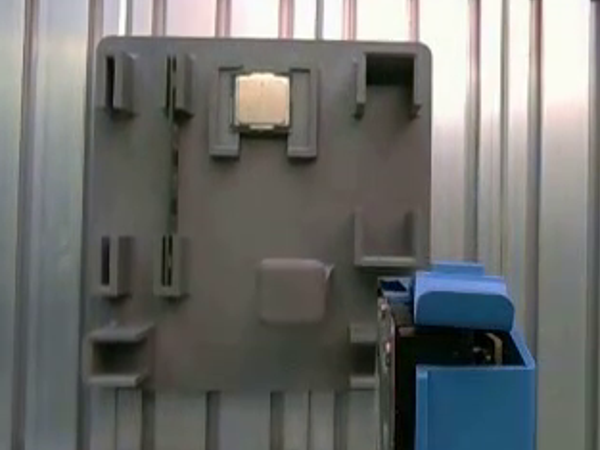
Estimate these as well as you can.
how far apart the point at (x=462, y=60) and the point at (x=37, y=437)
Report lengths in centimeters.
The point at (x=462, y=60) and the point at (x=37, y=437) are 35 cm apart.

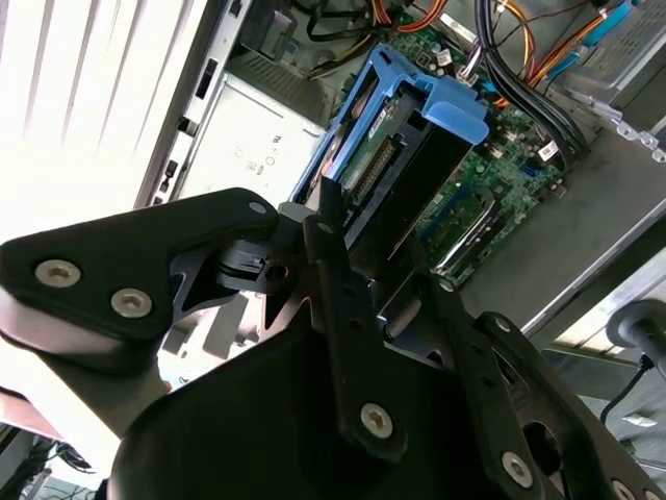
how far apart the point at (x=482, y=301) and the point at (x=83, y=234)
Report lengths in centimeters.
The point at (x=482, y=301) and the point at (x=83, y=234) are 45 cm apart.

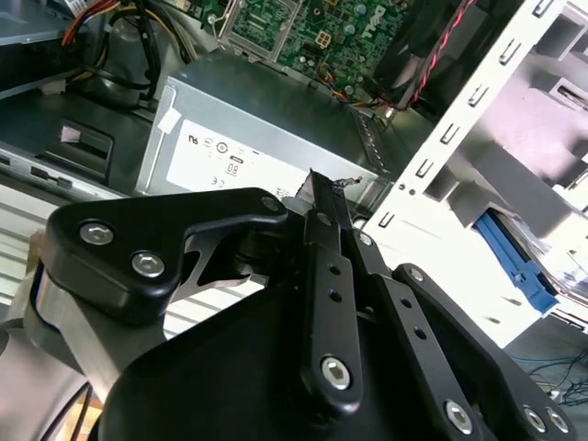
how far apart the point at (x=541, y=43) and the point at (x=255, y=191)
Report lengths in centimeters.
The point at (x=541, y=43) and the point at (x=255, y=191) are 31 cm apart.

